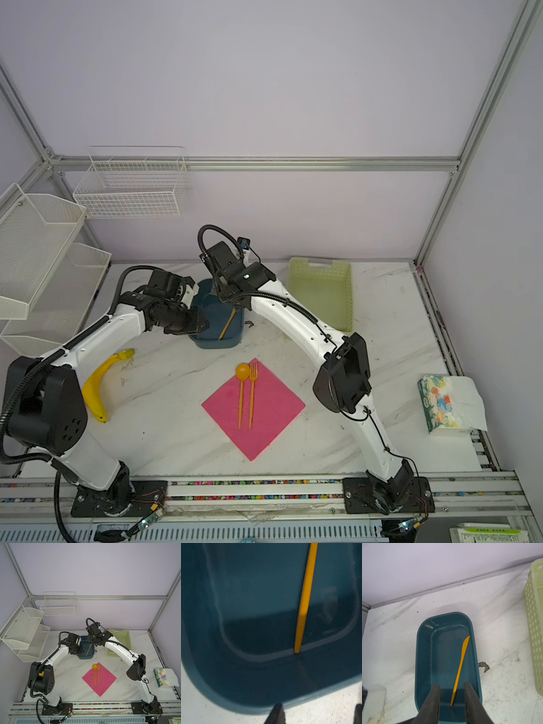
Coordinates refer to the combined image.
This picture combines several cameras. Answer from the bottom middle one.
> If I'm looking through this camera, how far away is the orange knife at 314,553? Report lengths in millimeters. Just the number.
193
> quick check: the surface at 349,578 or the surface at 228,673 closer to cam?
surface at 228,673
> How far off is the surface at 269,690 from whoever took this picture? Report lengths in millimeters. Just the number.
164
